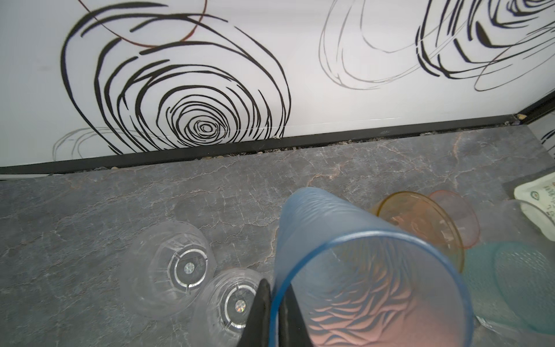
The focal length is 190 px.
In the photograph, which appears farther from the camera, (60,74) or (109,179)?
(109,179)

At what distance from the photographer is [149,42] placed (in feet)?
0.731

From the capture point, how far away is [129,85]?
261mm

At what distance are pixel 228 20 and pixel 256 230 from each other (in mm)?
258

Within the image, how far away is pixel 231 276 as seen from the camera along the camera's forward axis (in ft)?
0.898

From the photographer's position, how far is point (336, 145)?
0.402 m

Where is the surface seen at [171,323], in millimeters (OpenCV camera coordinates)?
(-133, 175, 247)

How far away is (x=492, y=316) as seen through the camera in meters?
0.211

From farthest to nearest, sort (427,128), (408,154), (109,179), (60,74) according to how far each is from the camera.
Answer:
(427,128)
(408,154)
(109,179)
(60,74)

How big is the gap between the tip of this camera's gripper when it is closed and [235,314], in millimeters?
209

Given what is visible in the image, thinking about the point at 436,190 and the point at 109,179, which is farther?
the point at 436,190

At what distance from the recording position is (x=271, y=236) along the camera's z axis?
0.986 feet

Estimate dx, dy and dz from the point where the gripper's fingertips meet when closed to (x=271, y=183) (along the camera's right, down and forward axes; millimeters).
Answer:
(-7, -40, 241)

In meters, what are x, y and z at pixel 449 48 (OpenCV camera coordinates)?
(0.264, -0.181, 0.295)

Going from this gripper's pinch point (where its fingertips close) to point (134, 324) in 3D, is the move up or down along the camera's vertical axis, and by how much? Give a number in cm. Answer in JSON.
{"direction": "down", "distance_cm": 12.2}

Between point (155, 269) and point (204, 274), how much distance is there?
0.217 feet

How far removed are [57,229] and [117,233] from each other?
81 millimetres

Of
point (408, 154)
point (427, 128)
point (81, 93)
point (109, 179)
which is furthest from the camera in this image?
point (427, 128)

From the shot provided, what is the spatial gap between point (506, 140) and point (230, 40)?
0.604 meters

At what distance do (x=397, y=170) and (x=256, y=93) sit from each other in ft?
0.960

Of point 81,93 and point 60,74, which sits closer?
point 60,74

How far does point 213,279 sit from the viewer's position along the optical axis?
270 mm

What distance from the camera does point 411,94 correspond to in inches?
14.37

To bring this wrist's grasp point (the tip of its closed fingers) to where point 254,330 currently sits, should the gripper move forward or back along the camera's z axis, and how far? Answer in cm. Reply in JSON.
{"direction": "back", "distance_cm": 3.2}

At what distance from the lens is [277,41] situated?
9.67 inches

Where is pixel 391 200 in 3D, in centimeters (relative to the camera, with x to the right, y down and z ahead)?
(11.5, 2.2, 19.3)

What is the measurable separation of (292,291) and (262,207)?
0.775 ft
